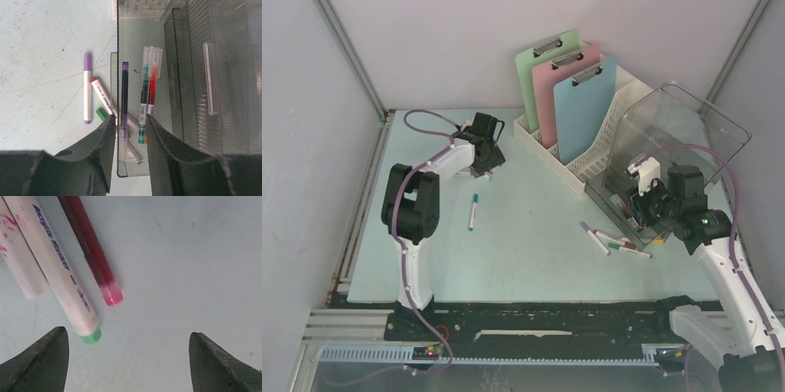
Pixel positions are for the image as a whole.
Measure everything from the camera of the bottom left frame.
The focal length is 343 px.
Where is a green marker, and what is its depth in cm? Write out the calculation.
Location: (30, 210)
Opposite edges: (19, 227), (43, 214)
Size in pixels = sqrt((43 - 19)^2 + (227 - 214)^2) = 27 px
Physical size: about 1.2 cm
Distance = focal length * physical size / size in pixels = 343 * 1.2 / 27 = 15.2 cm
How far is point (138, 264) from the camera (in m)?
0.175
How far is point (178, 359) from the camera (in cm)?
20.0
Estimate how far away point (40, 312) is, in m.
0.172
